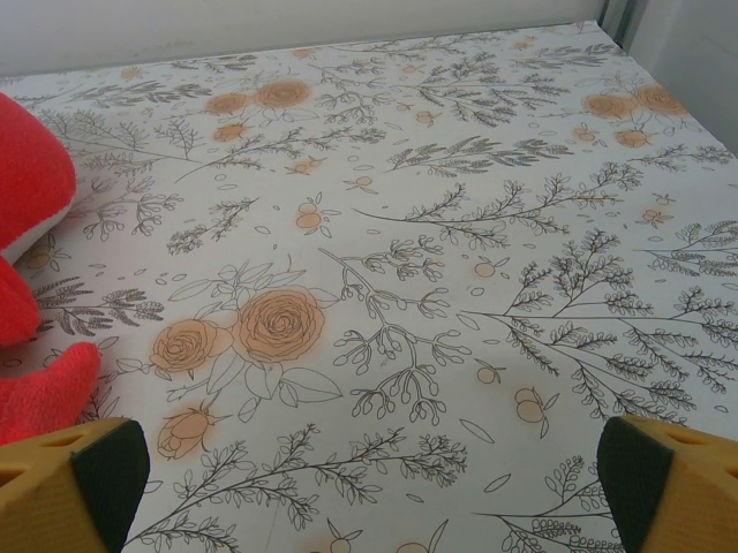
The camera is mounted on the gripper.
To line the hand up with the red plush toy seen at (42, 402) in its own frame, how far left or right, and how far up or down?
It's 0.113 metres to the left and 0.035 metres down.
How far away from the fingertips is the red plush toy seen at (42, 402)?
That's about 0.128 metres.
